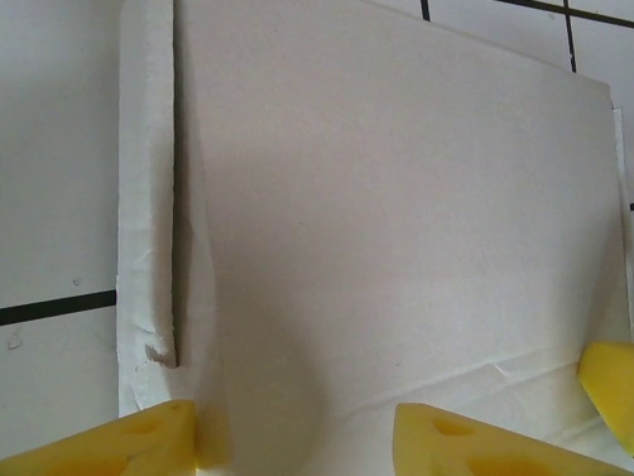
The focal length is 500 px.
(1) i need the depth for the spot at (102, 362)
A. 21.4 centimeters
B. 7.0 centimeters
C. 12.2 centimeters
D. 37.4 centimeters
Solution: C
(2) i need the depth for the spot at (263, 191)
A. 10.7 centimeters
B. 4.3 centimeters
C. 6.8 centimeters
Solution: A
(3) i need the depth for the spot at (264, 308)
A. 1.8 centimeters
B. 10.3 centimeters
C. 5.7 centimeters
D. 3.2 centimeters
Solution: B
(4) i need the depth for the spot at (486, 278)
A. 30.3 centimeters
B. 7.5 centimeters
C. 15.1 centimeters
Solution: C
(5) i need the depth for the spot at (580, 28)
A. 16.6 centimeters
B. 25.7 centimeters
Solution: B
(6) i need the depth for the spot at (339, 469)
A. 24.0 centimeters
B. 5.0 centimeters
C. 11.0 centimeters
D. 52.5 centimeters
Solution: C
